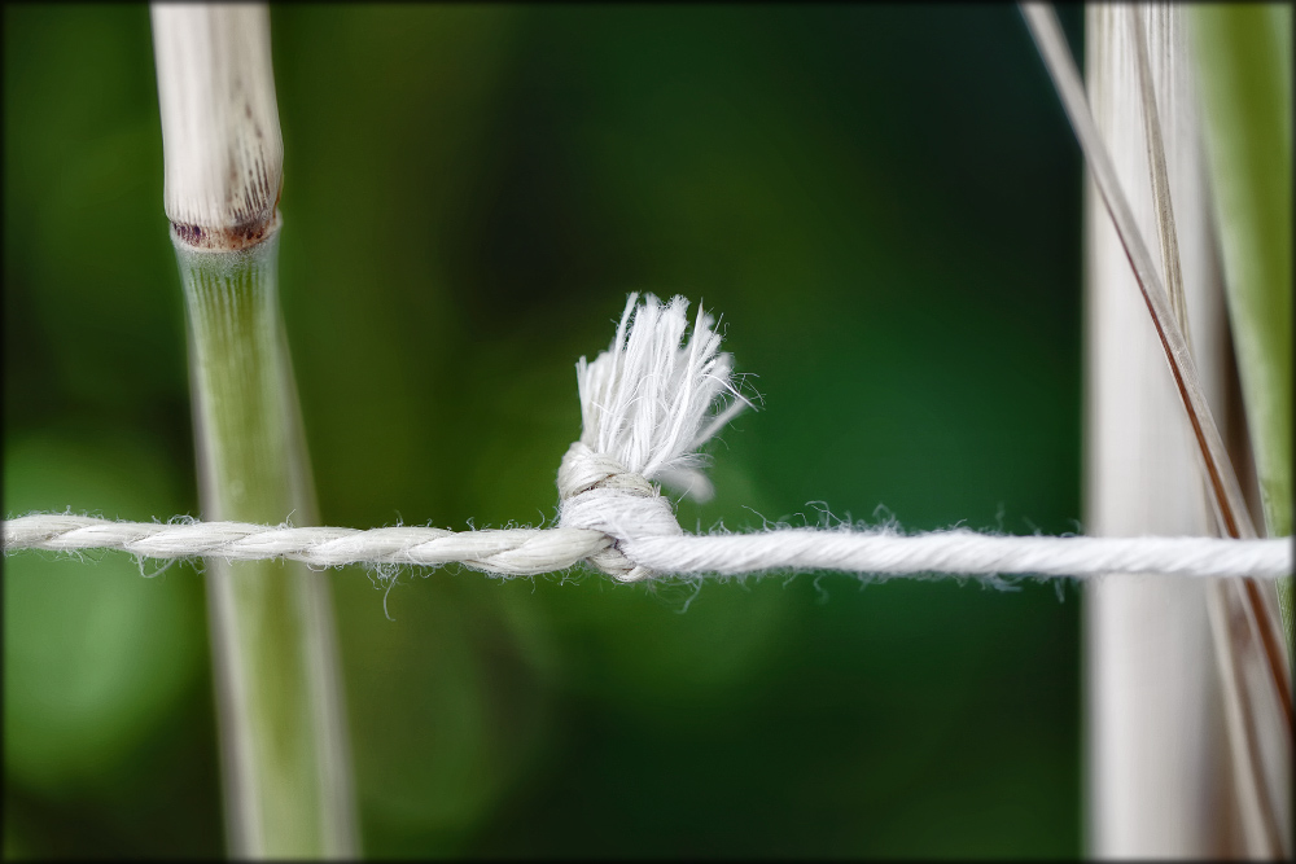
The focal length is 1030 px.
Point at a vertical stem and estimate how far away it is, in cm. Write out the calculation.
Location: (263, 595)
Edge pixels: (227, 253), (300, 854)
Span in the image = sqrt((300 - 227)**2 + (854 - 253)**2) = 605 px
True span ~ 4.3 cm
Distance from the camera = focal length * true span / span in the image = 1030 * 4.3 / 605 = 7.3 cm
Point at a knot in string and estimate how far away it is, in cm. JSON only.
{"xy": [612, 508], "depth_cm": 5.4}
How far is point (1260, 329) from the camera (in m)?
0.07
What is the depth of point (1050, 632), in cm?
10.2
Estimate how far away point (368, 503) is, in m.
0.10
